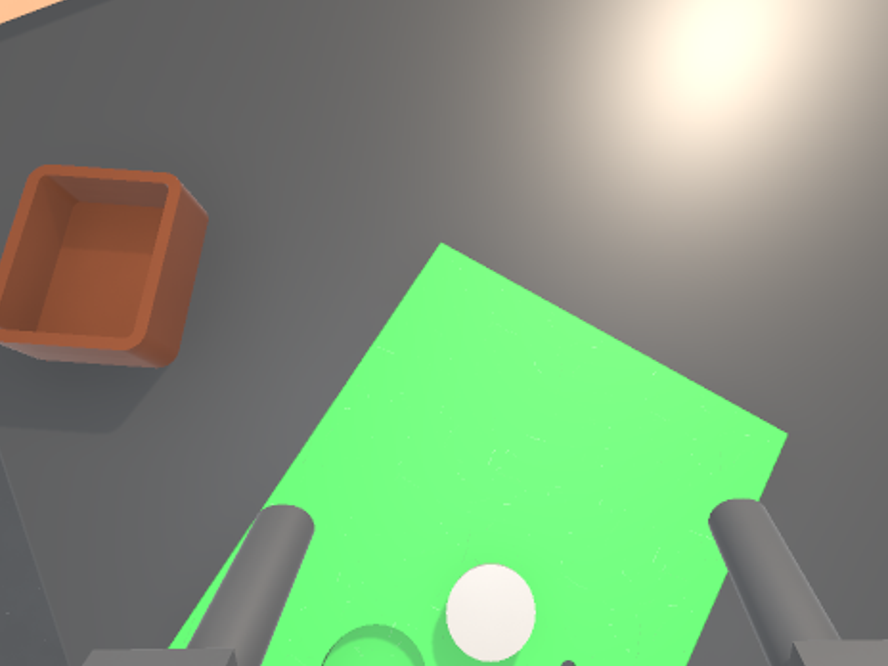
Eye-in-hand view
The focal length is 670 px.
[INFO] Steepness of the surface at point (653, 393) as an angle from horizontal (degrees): 0 degrees
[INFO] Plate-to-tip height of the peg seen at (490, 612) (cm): 1.1 cm
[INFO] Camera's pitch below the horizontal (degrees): 73 degrees
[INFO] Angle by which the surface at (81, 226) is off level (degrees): 0 degrees
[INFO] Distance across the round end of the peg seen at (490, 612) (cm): 3.1 cm
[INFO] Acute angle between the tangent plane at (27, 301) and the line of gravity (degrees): 0 degrees
